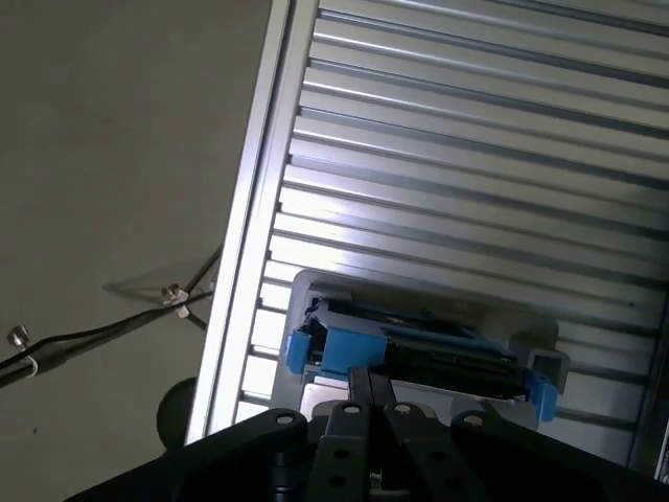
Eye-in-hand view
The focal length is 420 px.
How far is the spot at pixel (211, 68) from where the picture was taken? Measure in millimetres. 1143
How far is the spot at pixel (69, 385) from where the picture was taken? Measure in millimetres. 1139
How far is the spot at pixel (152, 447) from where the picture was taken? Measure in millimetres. 1126
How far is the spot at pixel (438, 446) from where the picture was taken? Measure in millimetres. 84
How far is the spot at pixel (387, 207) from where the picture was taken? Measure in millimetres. 339
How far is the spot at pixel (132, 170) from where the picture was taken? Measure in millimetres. 1147
